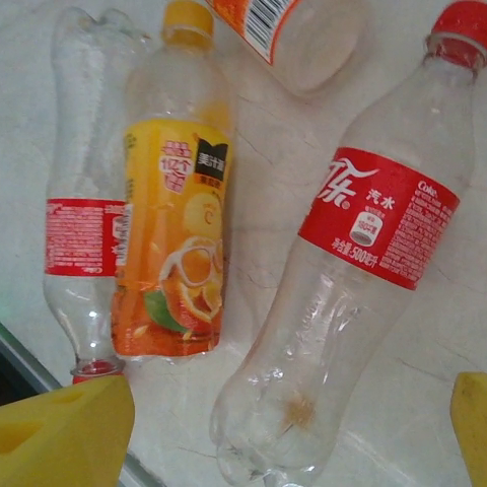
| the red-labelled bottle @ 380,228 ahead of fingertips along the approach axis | 3.1 inches |
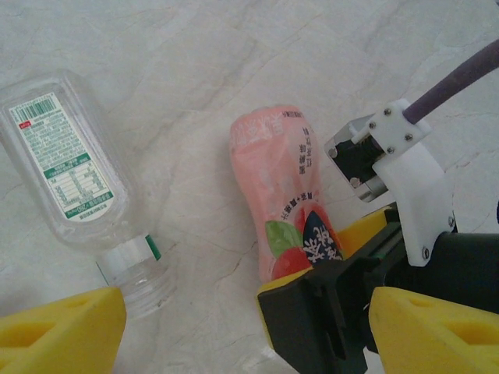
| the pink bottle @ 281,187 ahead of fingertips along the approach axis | 4.8 inches |
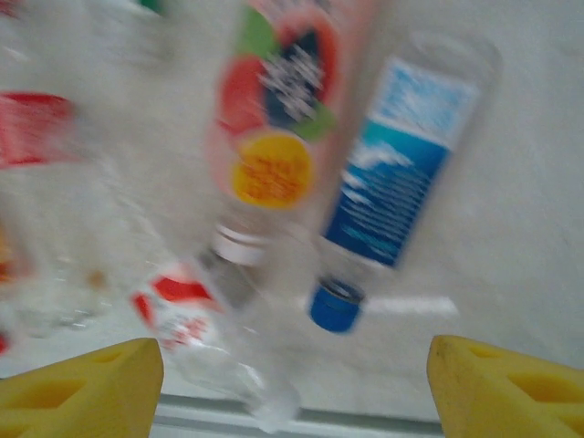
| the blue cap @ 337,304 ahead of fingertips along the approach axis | 3.7 inches |
